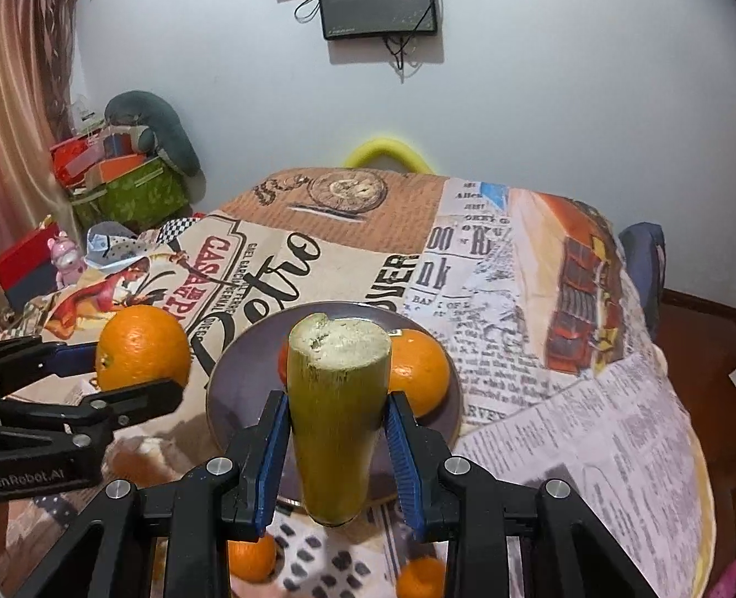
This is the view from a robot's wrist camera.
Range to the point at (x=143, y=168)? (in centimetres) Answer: 120.7 centimetres
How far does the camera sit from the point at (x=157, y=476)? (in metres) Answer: 0.185 metres
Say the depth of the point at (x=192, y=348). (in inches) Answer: 11.5 inches
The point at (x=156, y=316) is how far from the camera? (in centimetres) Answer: 15.3 centimetres
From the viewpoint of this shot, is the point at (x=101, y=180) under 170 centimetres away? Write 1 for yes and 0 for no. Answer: 1
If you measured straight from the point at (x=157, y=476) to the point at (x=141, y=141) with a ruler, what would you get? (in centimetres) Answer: 155.2 centimetres
